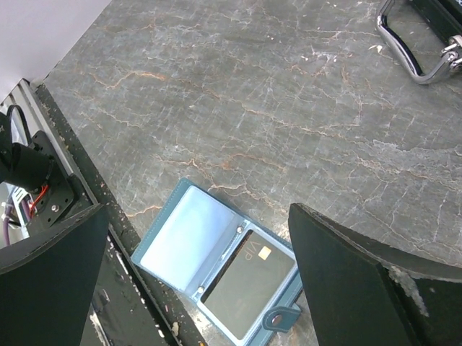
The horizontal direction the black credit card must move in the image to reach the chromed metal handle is right.
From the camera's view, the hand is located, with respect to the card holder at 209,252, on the left.
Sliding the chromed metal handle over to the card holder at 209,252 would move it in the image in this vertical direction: down.
